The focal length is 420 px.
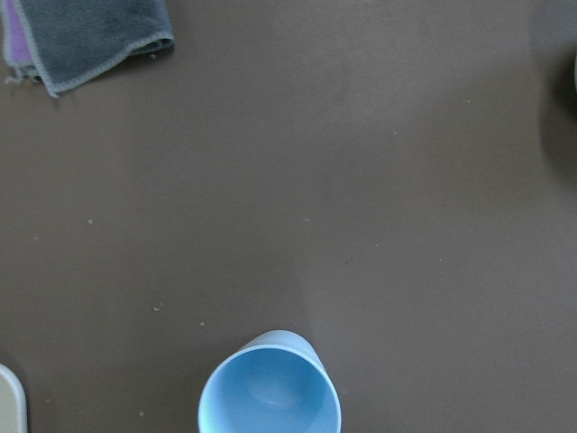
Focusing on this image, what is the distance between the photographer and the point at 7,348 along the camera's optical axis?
12.46 inches

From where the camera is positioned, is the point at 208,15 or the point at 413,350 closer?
the point at 413,350

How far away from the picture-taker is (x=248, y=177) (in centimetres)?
31.5

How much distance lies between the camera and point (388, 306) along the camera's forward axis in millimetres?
305

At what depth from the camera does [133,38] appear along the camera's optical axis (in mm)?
311

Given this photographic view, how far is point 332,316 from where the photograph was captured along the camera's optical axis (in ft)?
1.005

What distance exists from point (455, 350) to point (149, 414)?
0.230 m

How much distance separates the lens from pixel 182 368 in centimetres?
31.0

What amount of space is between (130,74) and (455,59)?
0.816 feet

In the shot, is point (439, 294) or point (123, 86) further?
point (123, 86)

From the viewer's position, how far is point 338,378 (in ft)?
0.997

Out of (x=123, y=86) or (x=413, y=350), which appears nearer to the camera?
(x=413, y=350)

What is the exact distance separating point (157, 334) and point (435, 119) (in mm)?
262

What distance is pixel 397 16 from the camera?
31.6 cm

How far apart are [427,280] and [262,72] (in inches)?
7.83

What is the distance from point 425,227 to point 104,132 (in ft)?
0.834

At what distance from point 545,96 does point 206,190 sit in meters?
0.262

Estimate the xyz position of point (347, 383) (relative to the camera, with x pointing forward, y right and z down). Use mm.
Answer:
(303, 42, 123)

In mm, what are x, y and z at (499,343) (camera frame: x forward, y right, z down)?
(299, 151, 92)

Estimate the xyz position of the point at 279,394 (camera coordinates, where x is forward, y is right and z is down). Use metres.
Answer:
(0.304, -0.008, 0.131)

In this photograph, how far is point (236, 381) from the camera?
28.9 cm
